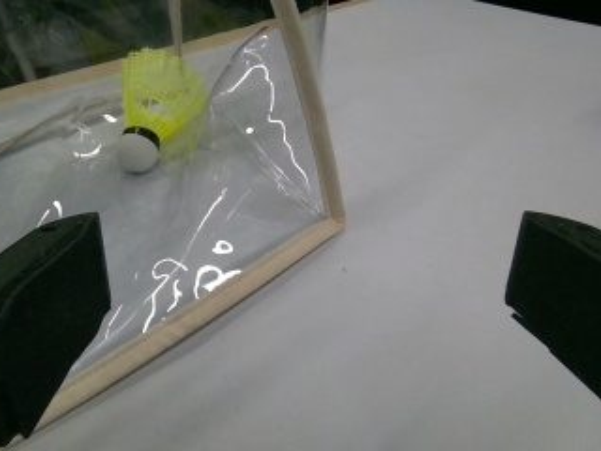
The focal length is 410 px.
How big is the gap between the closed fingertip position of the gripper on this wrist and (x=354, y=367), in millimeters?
81

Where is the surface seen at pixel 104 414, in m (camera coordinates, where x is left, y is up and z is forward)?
(0.074, -0.071, 0.149)

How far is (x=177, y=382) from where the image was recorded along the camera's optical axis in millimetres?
160

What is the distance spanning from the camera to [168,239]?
0.723ft

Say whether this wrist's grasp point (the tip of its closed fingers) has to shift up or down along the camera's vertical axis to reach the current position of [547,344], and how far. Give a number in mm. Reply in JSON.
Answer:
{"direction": "down", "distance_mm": 22}

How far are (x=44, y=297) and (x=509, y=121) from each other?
356 millimetres

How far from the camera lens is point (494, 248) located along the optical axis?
22.4 centimetres

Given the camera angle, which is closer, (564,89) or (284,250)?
(284,250)

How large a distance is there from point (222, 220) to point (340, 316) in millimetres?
90

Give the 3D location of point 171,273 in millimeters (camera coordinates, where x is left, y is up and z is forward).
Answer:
(64, -24, 201)

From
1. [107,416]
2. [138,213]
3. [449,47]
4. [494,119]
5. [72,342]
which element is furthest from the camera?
[449,47]

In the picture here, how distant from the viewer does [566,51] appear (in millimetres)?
456

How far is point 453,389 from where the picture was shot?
0.534 ft

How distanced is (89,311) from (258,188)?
0.183 m

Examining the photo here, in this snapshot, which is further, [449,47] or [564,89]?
[449,47]

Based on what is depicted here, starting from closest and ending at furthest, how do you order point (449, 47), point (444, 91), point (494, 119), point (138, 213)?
point (138, 213) < point (494, 119) < point (444, 91) < point (449, 47)

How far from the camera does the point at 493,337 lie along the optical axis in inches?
7.16

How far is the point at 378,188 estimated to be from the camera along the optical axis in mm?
262

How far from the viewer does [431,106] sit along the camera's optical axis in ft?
1.157

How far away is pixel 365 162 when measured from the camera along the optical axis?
0.936 ft

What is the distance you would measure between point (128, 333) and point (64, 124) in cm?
22.0

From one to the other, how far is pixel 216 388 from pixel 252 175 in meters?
0.146

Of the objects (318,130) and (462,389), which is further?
(318,130)

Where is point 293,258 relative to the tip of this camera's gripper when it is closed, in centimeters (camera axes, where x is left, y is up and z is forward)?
(0.8, -1.5, 9.4)

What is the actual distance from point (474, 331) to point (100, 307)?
15.8 centimetres

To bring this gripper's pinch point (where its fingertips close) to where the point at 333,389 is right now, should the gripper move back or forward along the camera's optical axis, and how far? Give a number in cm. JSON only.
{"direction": "forward", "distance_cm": 4.9}

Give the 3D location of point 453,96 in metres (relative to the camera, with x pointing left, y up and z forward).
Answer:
(-0.135, 0.114, 0.368)
